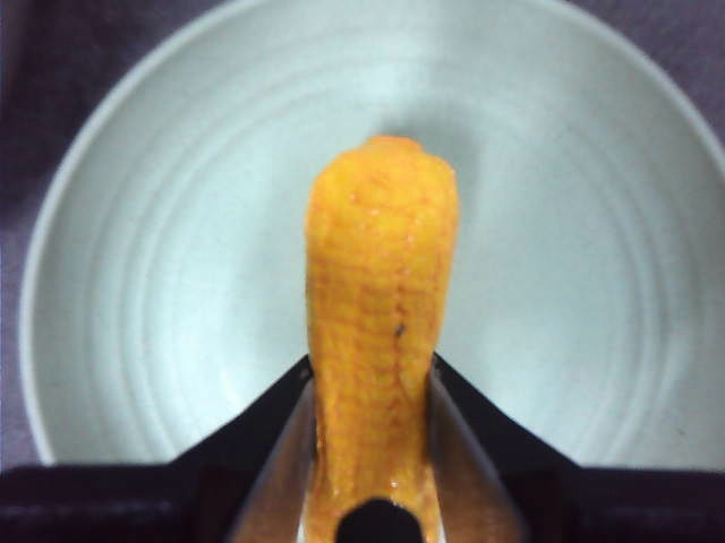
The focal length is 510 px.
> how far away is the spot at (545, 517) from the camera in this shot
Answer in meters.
0.064 m
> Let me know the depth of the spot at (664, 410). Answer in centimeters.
15.9 cm
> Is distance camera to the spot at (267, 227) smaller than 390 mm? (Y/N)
Y
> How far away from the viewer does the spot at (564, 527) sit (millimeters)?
58 mm
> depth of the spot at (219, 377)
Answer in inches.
6.3 in
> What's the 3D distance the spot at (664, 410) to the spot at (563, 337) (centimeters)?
3.7 cm
